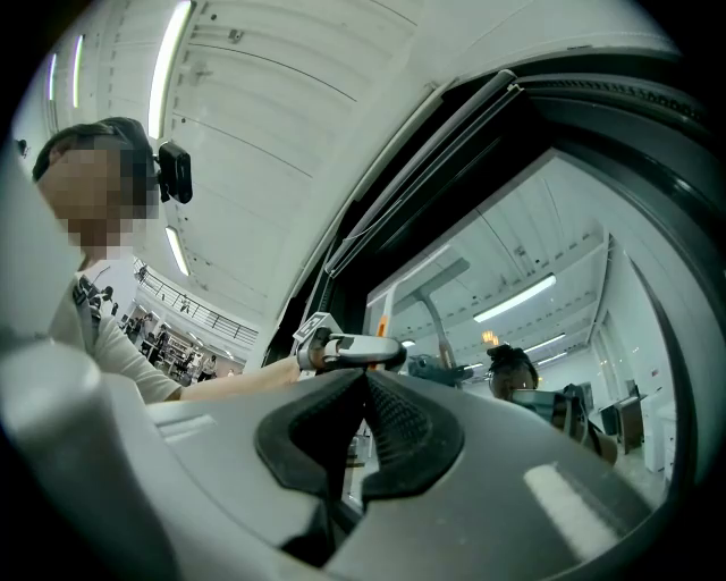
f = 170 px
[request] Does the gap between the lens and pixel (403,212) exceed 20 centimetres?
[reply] Yes.
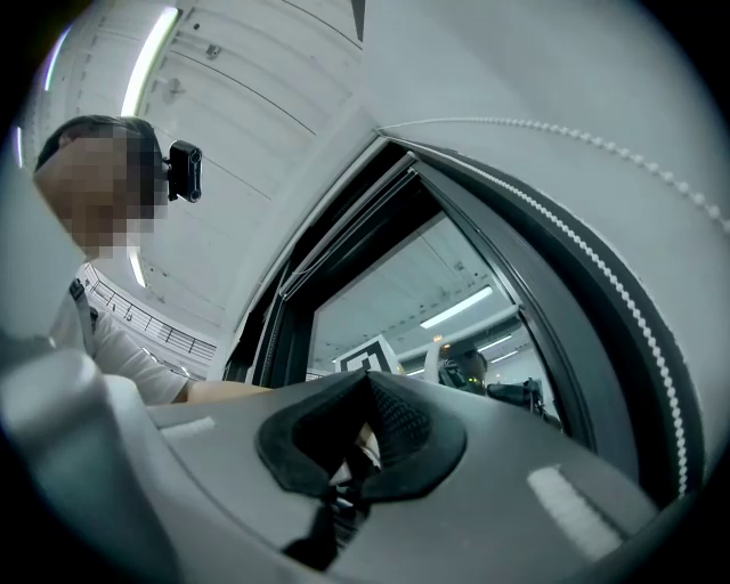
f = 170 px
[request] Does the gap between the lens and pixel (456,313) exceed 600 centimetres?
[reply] No.
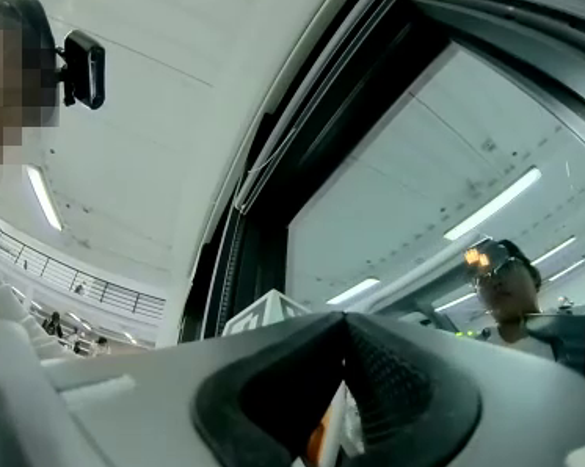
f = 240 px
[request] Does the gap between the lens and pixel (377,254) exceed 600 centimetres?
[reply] No.
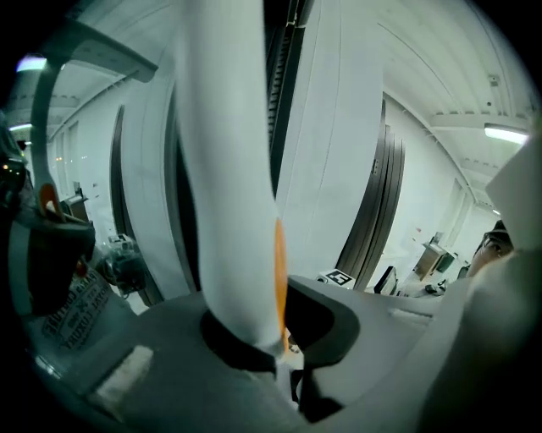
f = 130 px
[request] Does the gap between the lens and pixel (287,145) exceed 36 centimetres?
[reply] No.
